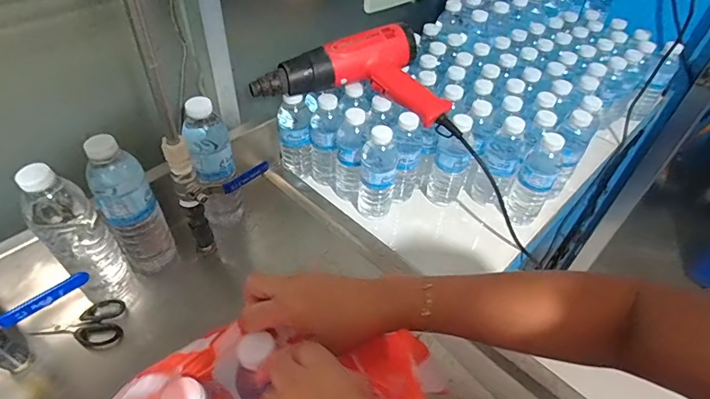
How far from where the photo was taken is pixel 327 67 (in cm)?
65.9

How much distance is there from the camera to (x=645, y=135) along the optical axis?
1131mm

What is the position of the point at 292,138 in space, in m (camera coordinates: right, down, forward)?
(-0.105, -0.102, 0.726)

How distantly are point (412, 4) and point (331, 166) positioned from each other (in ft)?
1.220

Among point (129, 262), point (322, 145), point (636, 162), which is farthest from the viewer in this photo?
point (636, 162)

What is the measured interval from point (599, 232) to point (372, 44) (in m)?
1.163

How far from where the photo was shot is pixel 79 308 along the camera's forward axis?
0.553m

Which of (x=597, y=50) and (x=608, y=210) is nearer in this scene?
(x=597, y=50)

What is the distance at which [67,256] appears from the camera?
0.498 meters

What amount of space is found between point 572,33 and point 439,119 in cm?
46.6

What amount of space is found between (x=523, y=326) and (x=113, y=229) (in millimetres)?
475

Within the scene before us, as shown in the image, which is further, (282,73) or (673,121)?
(673,121)

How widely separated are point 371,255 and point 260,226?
7.13 inches

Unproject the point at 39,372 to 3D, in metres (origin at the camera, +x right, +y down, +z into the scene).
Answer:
(-0.395, 0.217, 0.540)

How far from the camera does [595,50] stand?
2.800 feet

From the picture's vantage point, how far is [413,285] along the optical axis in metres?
0.369

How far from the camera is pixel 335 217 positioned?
685mm

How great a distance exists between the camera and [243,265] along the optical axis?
0.694 m

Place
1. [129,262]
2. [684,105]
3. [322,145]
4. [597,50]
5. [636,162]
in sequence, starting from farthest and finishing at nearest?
[636,162], [684,105], [597,50], [322,145], [129,262]

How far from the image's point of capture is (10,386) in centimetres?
52.4

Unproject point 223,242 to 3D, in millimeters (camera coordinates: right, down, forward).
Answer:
(-209, 68, 683)

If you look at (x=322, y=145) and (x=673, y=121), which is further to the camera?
(x=673, y=121)

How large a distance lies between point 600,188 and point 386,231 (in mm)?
876
